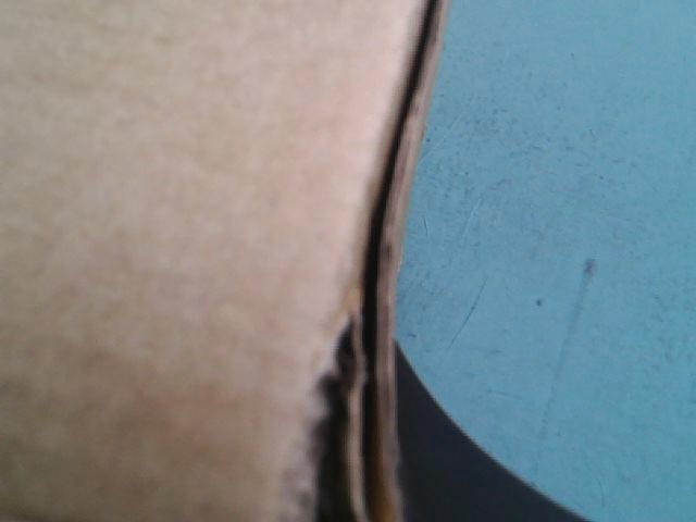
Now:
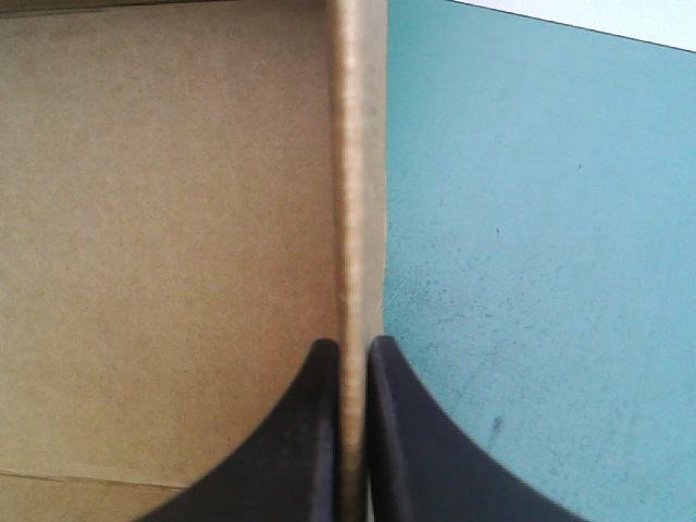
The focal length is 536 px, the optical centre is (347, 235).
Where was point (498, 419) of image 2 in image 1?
[590, 261]
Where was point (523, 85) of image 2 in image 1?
out of view
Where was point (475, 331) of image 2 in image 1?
[555, 165]
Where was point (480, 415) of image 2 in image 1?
[568, 258]
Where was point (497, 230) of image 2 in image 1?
[571, 54]
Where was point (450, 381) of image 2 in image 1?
[530, 220]
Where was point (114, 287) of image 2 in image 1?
out of view
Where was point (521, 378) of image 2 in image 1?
[612, 217]
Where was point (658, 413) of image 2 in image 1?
out of view
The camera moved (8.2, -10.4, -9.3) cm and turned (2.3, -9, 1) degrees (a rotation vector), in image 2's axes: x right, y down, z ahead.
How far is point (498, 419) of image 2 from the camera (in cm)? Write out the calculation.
In image 1: (590, 261)
Lens distortion: small
With the camera's turn undone = (590, 261) rotated by (-2.3, 9, -1) degrees = (702, 281)
Shift in x = 702 - 498 = 204 px
Pixels from centre = 702 - 347 = 355 px
Depth = (focal length * move right - pixels from centre * move ahead) / shift = (536 * 8.2 - 355 * (-9.3)) / 204 = (4395.2 - (-3301.5)) / 204 = 7696.7 / 204 = 37.7 cm
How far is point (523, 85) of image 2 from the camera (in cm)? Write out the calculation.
In image 1: out of view, so can't triangulate
Depth by eye ~ 47.4 cm
